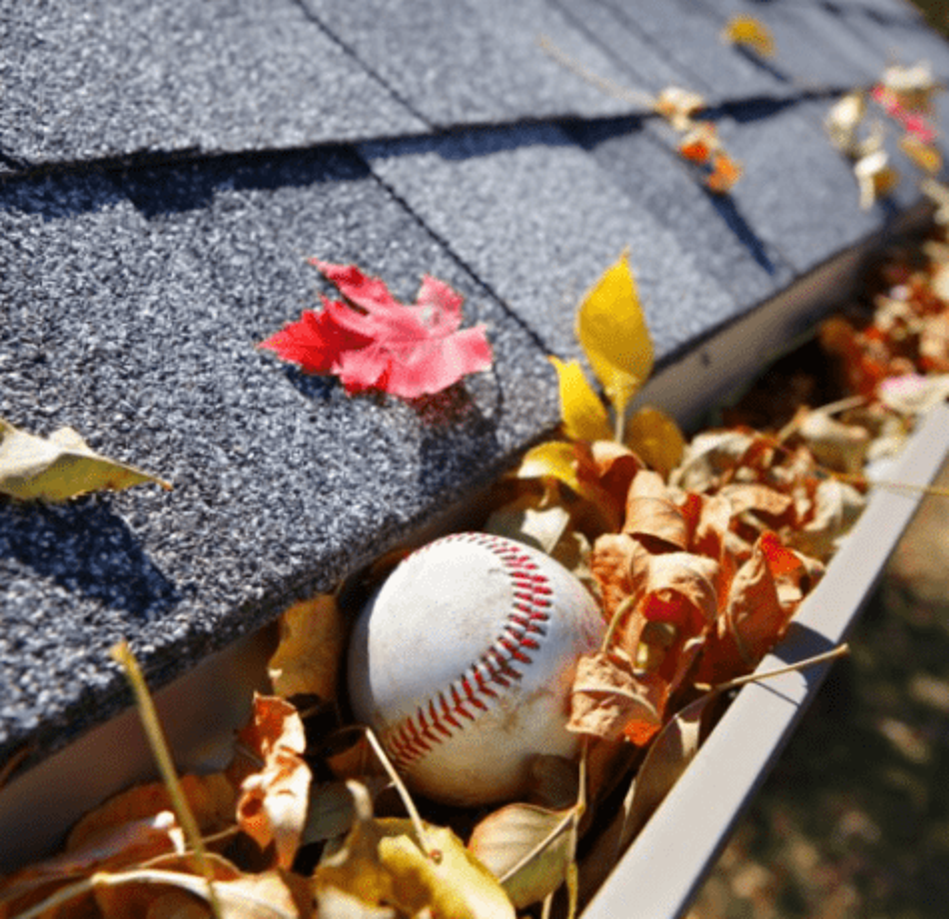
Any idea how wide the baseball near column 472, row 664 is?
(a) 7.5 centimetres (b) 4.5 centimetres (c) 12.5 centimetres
(a) 7.5 centimetres
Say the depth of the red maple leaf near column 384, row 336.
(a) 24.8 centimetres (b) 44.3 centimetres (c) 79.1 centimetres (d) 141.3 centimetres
(b) 44.3 centimetres
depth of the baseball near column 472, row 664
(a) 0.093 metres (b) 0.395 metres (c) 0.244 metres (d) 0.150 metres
(b) 0.395 metres
